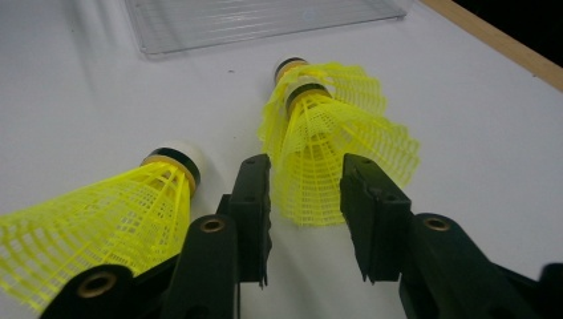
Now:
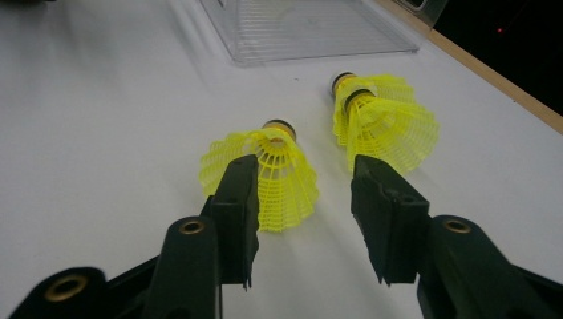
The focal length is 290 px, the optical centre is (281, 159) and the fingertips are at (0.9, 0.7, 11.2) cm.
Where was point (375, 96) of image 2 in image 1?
[328, 93]
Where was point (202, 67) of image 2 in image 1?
[96, 65]
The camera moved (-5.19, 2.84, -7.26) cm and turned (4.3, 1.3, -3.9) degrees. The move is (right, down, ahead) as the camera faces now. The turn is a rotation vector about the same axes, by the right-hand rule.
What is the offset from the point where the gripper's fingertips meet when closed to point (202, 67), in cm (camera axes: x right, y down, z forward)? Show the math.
Same point in image 1: (96, 65)
Lens distortion: small
Corrected for the turn = (96, 65) rotated by (-4.3, -1.3, 3.9) degrees = (97, 75)
Parallax in x = 97 - 202 = -105 px
Pixels from centre = 97 - 281 = -184 px
Depth = (focal length * move right - pixels from centre * move ahead) / parallax = (290 * (-5.19) - (-184) * (-7.26)) / (-105) = (-1505.1 - 1335.84) / (-105) = -2840.94 / (-105) = 27.1 cm
Right of the camera = (x - centre x) * depth / focal length = (202 - 281) * 27.1 / 290 = -7.4 cm
Down from the camera = (y - centre y) * depth / focal length = (67 - 159) * 27.1 / 290 = -8.6 cm
Offset = (right, down, depth) - fingertips = (-7.4, -8.6, 27.1) - (0.9, 0.7, 11.2) = (-8.3, -9.3, 15.9) cm
Is that point where the fingertips would close? no
